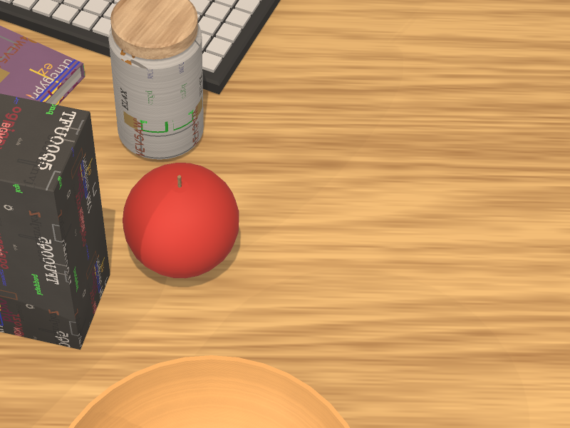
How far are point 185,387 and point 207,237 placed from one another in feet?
0.348

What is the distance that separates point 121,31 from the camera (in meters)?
0.878

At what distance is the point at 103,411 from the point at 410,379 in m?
0.212

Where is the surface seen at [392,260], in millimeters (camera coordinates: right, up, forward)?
(79, -34, 917)

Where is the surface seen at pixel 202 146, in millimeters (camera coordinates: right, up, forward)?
(-65, 53, 979)

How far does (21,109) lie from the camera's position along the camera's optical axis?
29.99 inches

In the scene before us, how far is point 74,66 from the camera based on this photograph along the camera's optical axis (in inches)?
39.54

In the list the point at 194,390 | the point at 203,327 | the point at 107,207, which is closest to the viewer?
the point at 194,390

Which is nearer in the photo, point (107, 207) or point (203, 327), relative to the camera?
point (203, 327)

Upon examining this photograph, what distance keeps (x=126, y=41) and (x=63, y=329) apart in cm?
20.5

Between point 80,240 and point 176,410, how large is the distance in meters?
0.127

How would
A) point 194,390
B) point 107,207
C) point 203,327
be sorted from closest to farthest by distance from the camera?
point 194,390 < point 203,327 < point 107,207

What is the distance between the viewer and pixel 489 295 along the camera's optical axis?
900 mm

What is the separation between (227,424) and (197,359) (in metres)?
0.049

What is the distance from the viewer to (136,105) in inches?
36.12

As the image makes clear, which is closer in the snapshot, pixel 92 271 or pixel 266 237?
pixel 92 271

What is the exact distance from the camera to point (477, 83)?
1.033 metres

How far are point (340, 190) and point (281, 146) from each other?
0.207ft

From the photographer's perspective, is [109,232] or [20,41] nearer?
[109,232]

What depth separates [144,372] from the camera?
79.4 cm

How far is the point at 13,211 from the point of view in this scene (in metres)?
0.748

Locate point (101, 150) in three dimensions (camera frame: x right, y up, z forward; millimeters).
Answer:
(-143, 50, 972)

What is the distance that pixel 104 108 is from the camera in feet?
3.281
